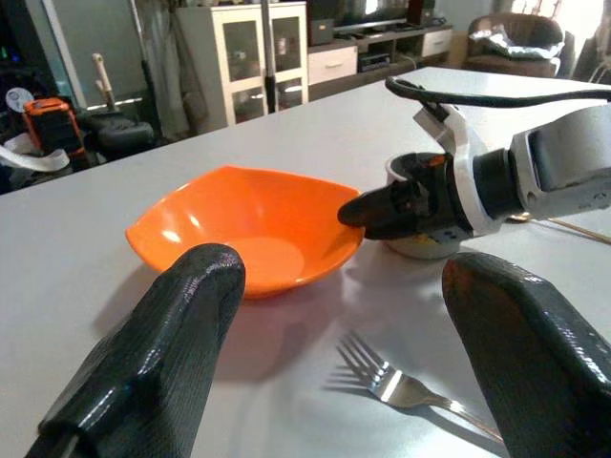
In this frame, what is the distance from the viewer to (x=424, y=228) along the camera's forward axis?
276 mm

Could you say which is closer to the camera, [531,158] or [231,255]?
[231,255]

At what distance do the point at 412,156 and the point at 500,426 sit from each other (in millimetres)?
300

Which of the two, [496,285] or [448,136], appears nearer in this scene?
[496,285]

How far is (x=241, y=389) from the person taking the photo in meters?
0.24

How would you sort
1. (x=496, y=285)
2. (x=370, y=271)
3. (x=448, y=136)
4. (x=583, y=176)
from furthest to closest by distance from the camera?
(x=370, y=271) → (x=448, y=136) → (x=583, y=176) → (x=496, y=285)

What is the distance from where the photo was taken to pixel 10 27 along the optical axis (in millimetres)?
865

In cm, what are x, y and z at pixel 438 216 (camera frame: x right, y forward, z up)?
(8.8, 26.3, 0.9)

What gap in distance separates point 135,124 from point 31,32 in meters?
0.44

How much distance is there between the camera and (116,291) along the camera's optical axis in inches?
12.74

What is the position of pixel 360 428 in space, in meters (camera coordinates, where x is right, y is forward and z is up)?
(0.028, 0.215, -0.112)

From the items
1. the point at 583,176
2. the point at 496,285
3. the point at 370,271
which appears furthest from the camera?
the point at 370,271

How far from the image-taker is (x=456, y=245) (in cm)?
35.0

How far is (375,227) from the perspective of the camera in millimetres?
305

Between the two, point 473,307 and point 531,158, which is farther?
point 531,158

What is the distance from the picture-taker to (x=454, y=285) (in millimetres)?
98

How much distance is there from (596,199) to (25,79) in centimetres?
98.4

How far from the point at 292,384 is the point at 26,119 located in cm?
66.1

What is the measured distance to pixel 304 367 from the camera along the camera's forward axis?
25.1 cm

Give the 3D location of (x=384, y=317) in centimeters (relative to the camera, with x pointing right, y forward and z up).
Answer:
(5.5, 28.8, -6.6)

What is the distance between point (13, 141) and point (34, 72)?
24.9cm

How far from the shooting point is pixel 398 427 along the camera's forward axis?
21.5 cm

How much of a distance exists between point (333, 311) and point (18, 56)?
1.02 m
